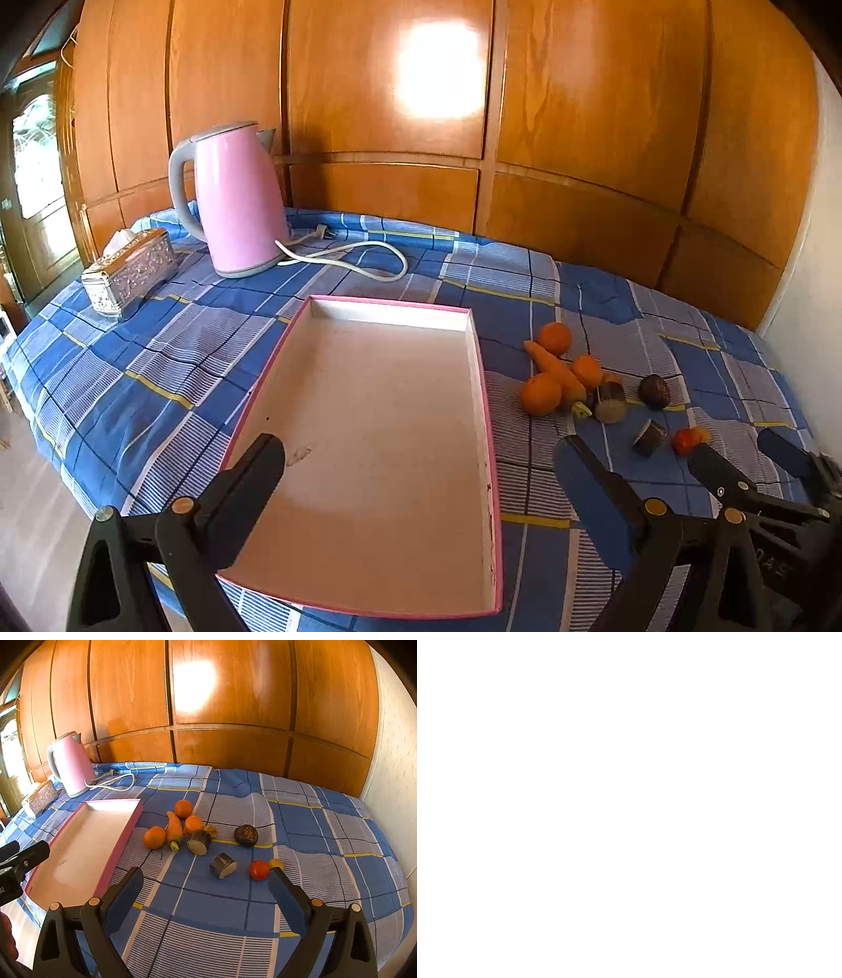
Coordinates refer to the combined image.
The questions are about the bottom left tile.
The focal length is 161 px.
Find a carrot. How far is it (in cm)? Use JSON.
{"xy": [174, 830], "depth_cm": 27.7}
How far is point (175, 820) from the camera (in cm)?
30.5
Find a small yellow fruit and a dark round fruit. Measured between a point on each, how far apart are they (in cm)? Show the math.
Small yellow fruit: at (275, 863), depth ≈ 21.8 cm
Dark round fruit: at (245, 835), depth ≈ 26.8 cm
Gap across the image ≈ 5.3 cm
Depth gap = 26.8 − 21.8 = 5.0 cm
Total distance = √(gap across the image² + depth gap²) = √(5.3² + 5.0²) = 7.3 cm
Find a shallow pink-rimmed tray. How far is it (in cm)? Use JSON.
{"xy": [130, 819], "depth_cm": 29.3}
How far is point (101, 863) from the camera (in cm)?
23.7
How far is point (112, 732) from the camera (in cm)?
49.6
